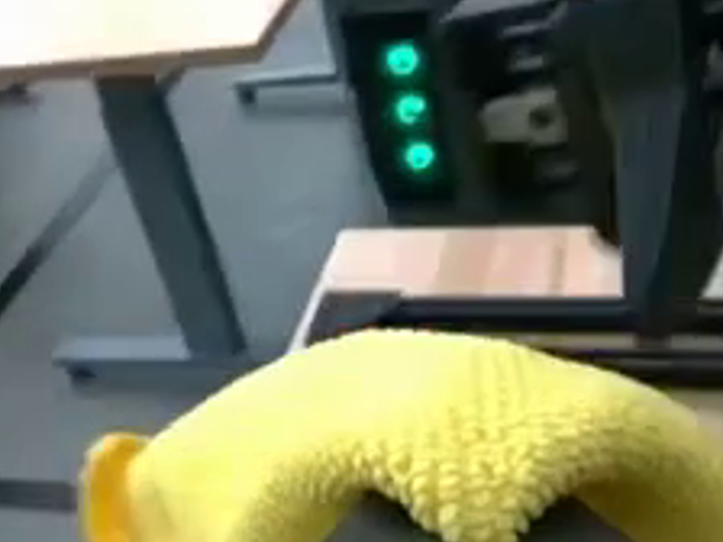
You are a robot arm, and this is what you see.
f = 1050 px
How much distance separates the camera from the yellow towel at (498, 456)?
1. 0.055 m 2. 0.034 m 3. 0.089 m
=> 3
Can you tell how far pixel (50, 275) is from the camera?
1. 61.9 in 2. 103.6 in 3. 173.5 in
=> 2
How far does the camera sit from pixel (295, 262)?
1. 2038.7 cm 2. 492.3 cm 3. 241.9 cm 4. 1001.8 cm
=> 3
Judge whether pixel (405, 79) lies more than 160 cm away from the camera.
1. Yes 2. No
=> 1
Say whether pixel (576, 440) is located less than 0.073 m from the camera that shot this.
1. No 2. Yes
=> 1
